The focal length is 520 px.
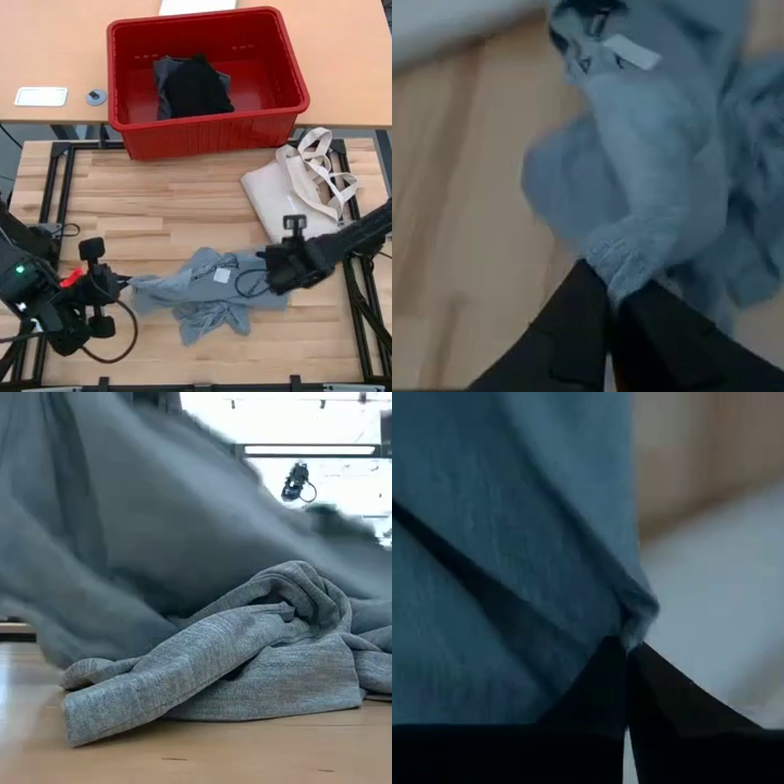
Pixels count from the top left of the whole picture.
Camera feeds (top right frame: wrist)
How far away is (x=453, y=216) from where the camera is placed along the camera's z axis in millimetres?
467

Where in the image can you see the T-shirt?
(621, 252)

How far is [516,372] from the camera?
6.2 centimetres

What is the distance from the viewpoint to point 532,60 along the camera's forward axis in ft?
1.732

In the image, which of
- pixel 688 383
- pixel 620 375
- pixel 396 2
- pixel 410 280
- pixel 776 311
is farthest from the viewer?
pixel 396 2

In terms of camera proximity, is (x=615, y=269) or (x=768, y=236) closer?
(x=615, y=269)

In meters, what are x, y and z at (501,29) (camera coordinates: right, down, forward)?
(-0.093, -0.179, 0.554)

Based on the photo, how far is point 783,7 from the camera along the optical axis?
0.480 metres

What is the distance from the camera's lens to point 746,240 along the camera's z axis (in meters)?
0.379

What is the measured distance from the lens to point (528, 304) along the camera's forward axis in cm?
41.4

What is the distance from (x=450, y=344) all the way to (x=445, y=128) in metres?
0.216

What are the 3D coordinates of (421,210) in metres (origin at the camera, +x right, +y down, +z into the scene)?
(-0.156, 0.014, 0.480)

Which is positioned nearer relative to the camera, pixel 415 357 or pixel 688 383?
pixel 688 383

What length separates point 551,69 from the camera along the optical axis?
20.34 inches

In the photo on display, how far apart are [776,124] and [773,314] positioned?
0.144 metres

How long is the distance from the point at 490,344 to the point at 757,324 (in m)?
0.202

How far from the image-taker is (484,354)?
0.404 metres

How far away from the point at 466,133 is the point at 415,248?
12.3cm
